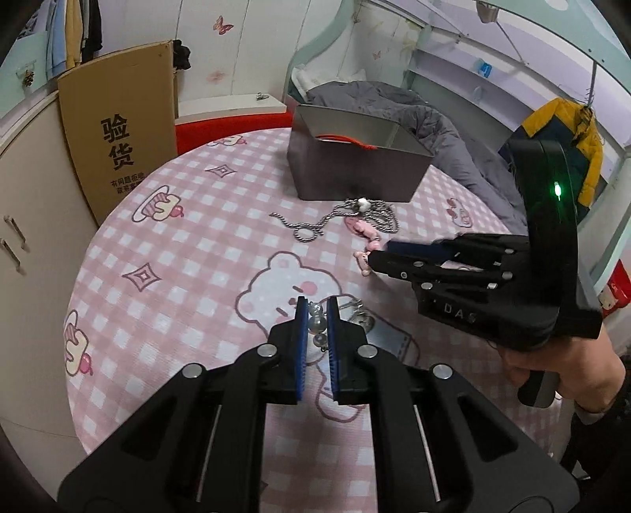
(1) Please tell me the depth of the pink checked tablecloth seen at (x=189, y=245) as seen from the camera. I need it in mm.
Solution: 175
(2) Depth reading at the grey box seen at (x=355, y=174) in mm?
Solution: 229
(3) Is pixel (x=177, y=349) in excess of 200mm from the lens? True or false?
Solution: false
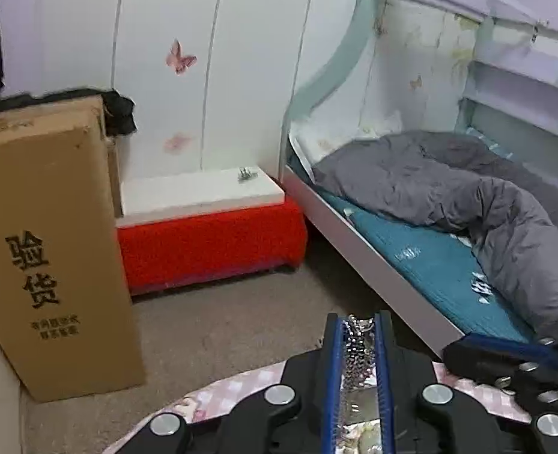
(4) Please tell me the depth of the grey duvet seen at (x=482, y=214) as seen from the camera. I need it in mm.
Solution: 1089
(5) Depth reading at pixel (x=329, y=125) in mm?
Solution: 1726
(6) Is pixel (x=165, y=386) in excess of 500mm from the lens? True or false?
Solution: true
